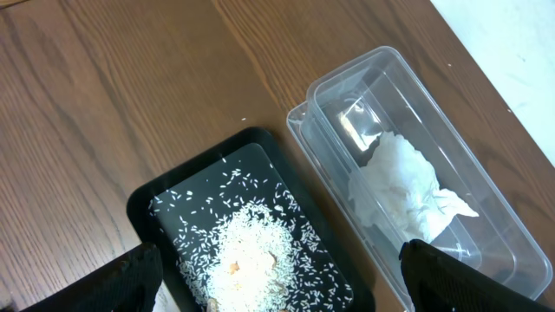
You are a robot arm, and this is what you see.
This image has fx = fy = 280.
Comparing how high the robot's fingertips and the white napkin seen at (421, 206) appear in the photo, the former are lower.
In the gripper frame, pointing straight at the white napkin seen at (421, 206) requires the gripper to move down.
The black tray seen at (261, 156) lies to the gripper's left.
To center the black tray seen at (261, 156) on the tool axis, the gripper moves 0.025 metres to the left and 0.099 metres down.
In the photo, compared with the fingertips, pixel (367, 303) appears lower.
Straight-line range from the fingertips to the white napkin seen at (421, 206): 0.336 metres.
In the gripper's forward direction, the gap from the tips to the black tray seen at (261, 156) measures 0.279 metres.
